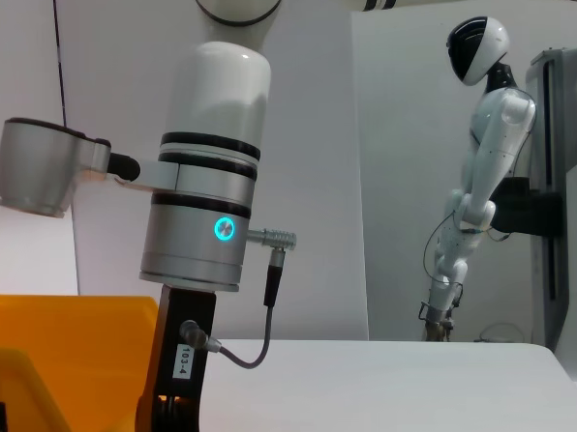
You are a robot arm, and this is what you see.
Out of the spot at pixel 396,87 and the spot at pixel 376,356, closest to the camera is the spot at pixel 376,356.
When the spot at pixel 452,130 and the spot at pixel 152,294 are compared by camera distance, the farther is the spot at pixel 452,130.
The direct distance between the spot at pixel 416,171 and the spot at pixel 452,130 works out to 0.2 meters.
